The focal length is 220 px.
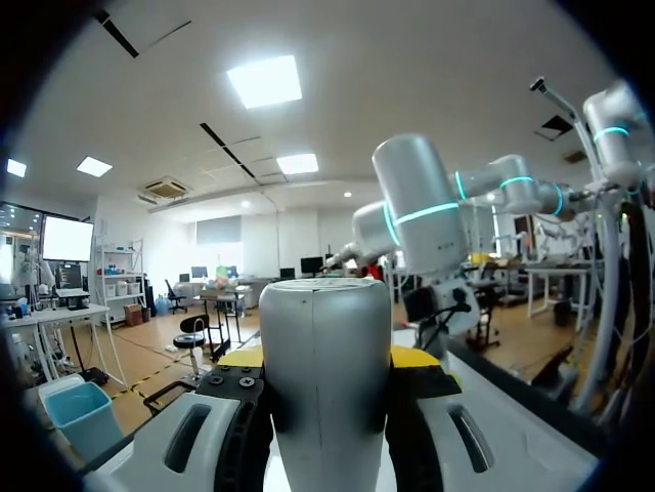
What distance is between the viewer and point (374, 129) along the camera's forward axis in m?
2.409

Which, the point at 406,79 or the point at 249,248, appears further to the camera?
the point at 249,248

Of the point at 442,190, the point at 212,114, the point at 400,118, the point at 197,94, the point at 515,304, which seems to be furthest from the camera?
the point at 515,304

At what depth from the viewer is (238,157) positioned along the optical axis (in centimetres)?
277.1

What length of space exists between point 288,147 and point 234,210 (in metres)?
2.740

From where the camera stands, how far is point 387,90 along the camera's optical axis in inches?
65.45

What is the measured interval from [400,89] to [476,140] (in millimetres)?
1639

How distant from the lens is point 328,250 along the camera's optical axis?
4950 mm

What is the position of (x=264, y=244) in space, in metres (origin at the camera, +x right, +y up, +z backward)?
(-1.592, 0.214, -4.904)

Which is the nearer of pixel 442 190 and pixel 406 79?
pixel 442 190

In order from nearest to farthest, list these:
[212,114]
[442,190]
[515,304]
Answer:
[442,190] → [212,114] → [515,304]

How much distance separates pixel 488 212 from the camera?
13.344 feet

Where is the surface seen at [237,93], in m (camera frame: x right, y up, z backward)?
(-0.904, 1.526, -1.507)

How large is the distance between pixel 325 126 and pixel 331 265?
1.707 metres

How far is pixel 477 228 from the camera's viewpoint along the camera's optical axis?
407.5 cm

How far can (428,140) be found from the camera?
0.837 feet

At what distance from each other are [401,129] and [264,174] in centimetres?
242.1

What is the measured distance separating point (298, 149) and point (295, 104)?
990 mm

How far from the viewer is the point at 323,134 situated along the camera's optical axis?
2511 mm

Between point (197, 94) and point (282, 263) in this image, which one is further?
point (282, 263)

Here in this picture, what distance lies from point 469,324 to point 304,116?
2.511m

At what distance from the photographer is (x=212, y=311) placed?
12.976 feet

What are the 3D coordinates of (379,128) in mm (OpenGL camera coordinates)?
(591, 1587, -2386)
